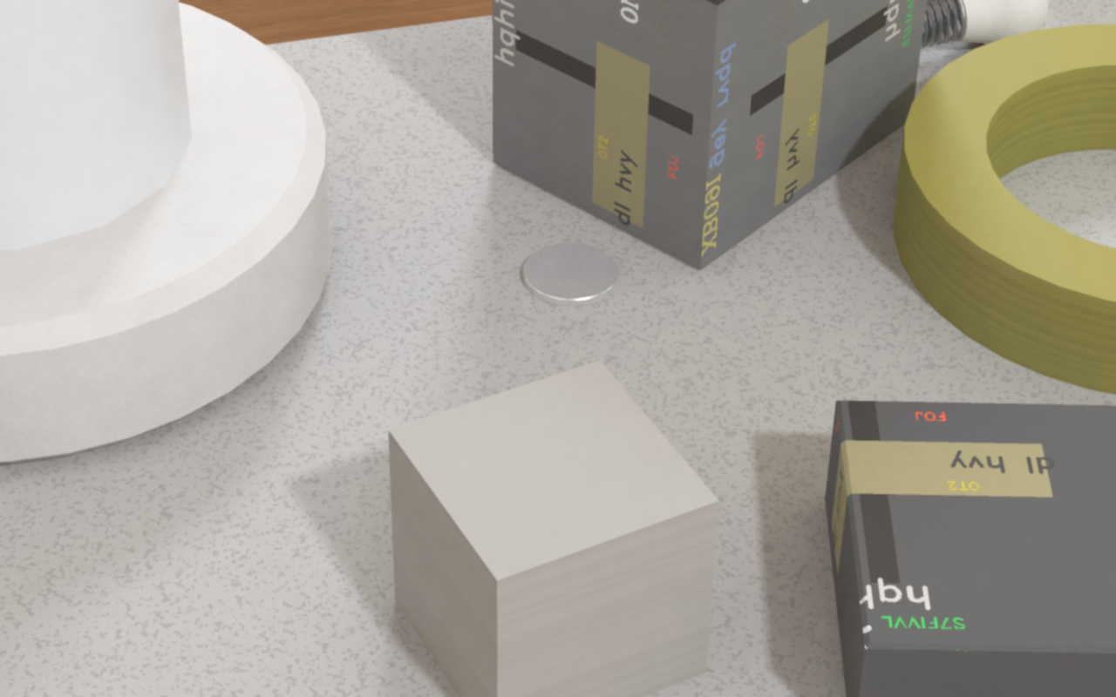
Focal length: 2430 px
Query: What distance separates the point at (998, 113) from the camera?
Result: about 0.556 meters
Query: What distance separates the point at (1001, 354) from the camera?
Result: about 0.522 meters
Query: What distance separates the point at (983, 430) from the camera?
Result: about 0.461 meters
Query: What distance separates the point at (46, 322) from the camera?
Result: about 0.471 meters
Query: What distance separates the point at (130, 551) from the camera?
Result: about 0.472 meters
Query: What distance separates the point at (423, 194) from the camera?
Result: about 0.566 meters
